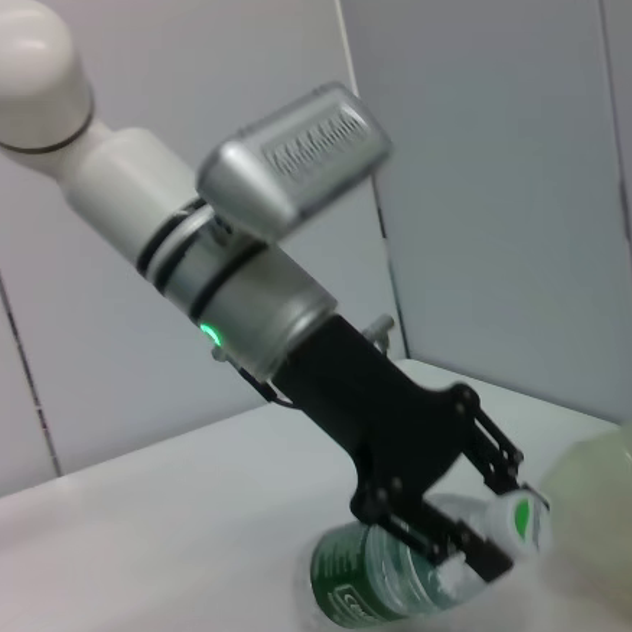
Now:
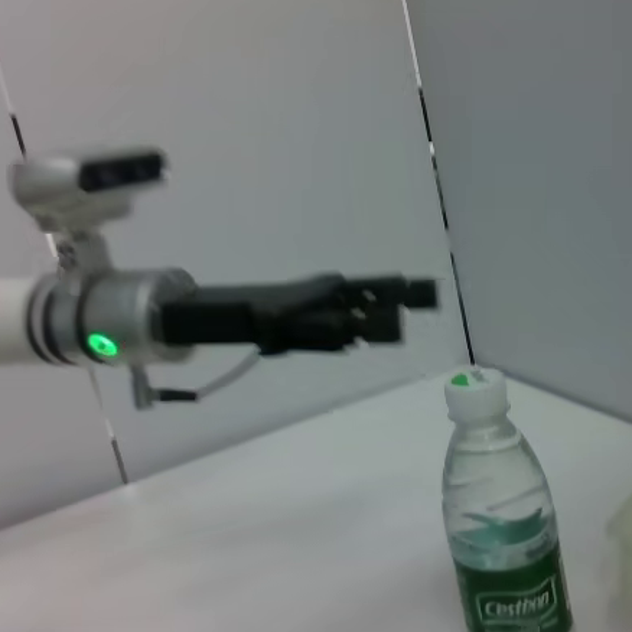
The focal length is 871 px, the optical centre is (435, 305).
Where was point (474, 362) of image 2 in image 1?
[410, 358]
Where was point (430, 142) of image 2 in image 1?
hidden
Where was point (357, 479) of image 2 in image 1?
[294, 463]
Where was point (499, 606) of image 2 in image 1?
hidden
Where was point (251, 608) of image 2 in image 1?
[191, 581]
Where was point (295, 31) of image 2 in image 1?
[231, 27]
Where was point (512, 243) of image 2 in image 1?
[445, 235]
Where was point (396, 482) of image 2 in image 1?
[333, 464]
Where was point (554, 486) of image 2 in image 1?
hidden
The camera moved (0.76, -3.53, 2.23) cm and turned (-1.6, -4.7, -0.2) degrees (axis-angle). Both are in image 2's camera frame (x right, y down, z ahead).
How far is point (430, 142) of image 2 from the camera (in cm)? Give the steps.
Match in image 1: hidden, so can't triangulate
Estimated depth ~ 98.0 cm
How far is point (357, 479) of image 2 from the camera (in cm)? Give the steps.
Match in image 1: (294, 463)
Lens distortion: small
With the camera's turn undone = (294, 463) rotated by (1.6, 4.7, 0.2) degrees = (367, 436)
Disparity in y = 436 - 479 = -43 px
Pixels from centre = 436 - 305 = 131 px
Depth = (focal length * move down - pixels from centre * move ahead) / disparity = (871 * (-3.53) - 131 * 2.23) / (-43) = (-3074.63 - 292.13) / (-43) = -3366.76 / (-43) = 78.3 cm
